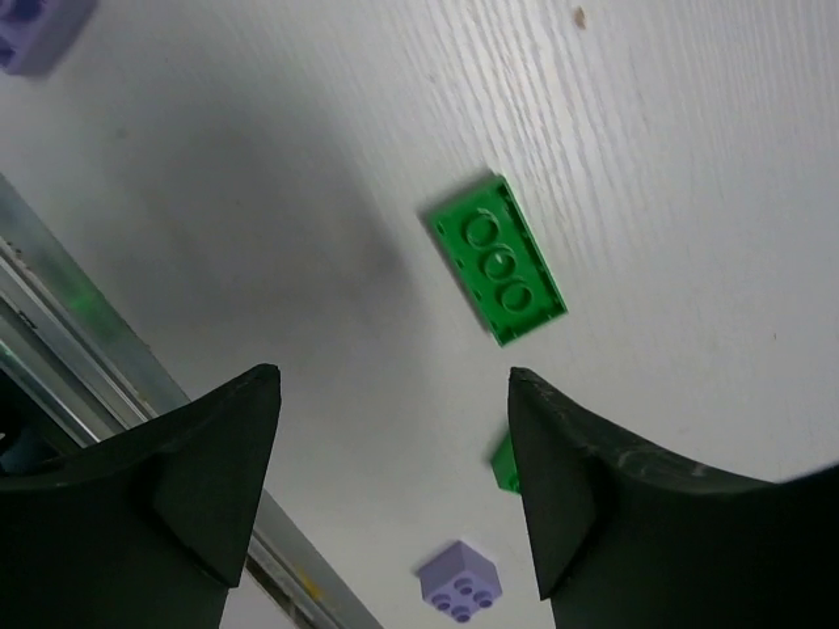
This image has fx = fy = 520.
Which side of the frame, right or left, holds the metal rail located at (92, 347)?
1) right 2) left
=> 2
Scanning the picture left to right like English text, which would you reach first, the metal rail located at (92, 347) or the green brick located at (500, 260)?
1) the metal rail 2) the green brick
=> 1
